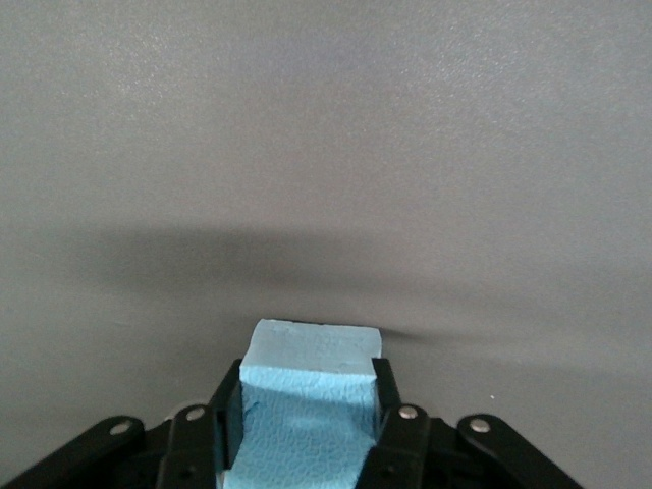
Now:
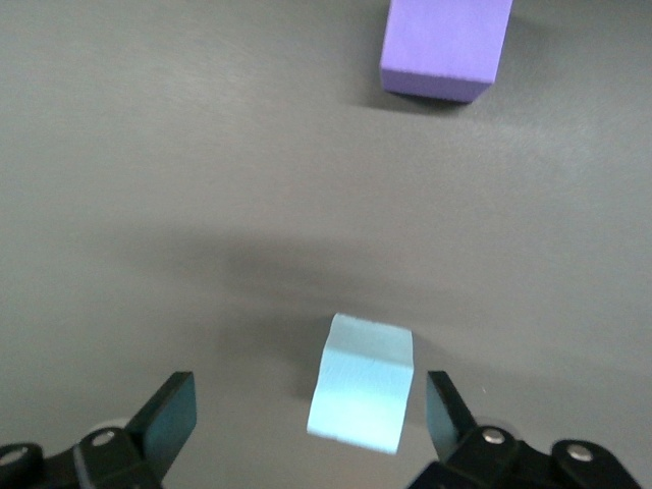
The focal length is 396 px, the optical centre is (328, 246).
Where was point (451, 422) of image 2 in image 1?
on the gripper
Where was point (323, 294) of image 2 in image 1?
[249, 275]
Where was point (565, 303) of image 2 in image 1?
[605, 258]
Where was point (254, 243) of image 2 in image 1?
[136, 205]
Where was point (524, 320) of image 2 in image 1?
[546, 289]
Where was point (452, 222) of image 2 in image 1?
[435, 149]
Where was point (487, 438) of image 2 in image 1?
on the gripper
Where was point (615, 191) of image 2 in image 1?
out of view
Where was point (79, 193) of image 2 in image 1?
out of view
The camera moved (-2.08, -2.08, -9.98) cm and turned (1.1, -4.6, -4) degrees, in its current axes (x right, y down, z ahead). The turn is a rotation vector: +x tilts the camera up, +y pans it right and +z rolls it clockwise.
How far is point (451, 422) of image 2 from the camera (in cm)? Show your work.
In image 1: it moves with the camera, so can't triangulate
Depth: about 11.5 cm
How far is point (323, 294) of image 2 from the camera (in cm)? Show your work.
In image 1: (249, 275)
Lens distortion: small
Corrected for the turn = (249, 275) rotated by (-1.1, 4.6, 4) degrees = (279, 278)
Disparity in x = 279 - 323 = -44 px
Pixels from centre = 279 - 328 = -49 px
Depth = (focal length * move right - pixels from centre * move ahead) / disparity = (396 * (-2.08) - (-49) * (-9.98)) / (-44) = (-823.68 - 489.02) / (-44) = -1312.7 / (-44) = 29.8 cm
